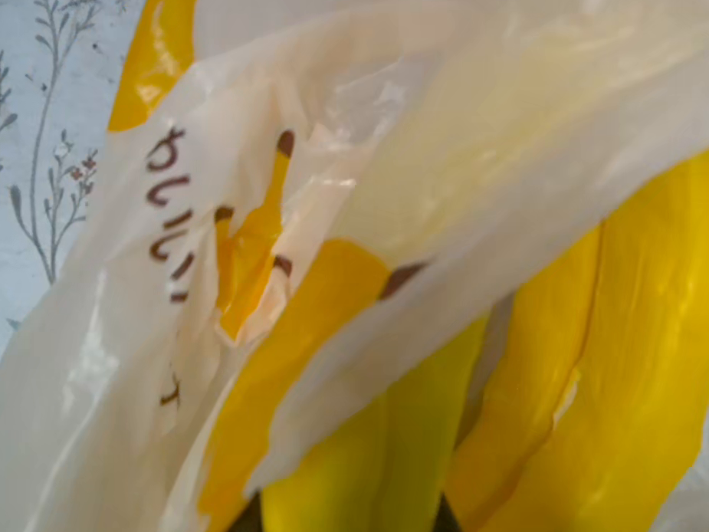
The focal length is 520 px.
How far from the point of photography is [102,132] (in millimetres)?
192

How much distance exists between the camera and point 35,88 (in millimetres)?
187

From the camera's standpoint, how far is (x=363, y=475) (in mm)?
66

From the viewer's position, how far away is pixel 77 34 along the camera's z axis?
0.638ft

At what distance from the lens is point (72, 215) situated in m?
0.185

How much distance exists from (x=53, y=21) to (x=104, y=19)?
0.061 feet

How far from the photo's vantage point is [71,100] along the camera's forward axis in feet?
0.625

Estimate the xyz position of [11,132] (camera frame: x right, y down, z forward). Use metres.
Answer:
(-0.126, -0.046, 0.182)

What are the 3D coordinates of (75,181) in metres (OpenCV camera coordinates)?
(-0.104, -0.030, 0.187)

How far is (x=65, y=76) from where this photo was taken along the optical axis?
0.191 m

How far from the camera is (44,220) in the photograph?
0.182 m

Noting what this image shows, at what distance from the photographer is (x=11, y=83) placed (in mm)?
185

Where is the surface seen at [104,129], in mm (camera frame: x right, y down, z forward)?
(-97, -50, 192)
